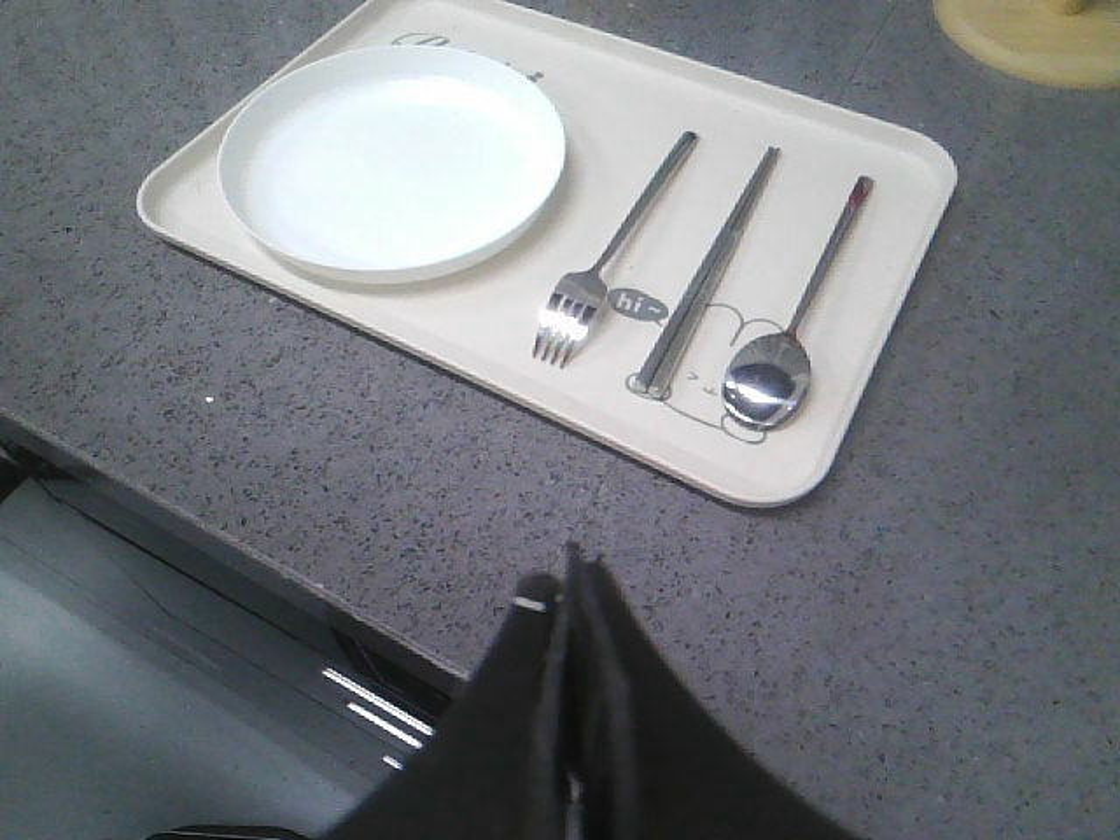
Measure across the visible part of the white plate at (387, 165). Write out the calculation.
Actual size ~ 18.3 cm
Edges: (219, 164), (562, 164)
Apparent size = 562 - 219 = 343 px
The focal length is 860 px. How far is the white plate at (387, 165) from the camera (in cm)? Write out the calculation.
Distance = focal length * actual size / apparent size = 860 * 18.3 / 343 = 45.9 cm
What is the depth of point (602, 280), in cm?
43.5
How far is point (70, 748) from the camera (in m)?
1.08
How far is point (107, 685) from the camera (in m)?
1.12
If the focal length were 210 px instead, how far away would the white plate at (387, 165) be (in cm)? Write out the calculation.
Distance = focal length * actual size / apparent size = 210 * 18.3 / 343 = 11.2 cm
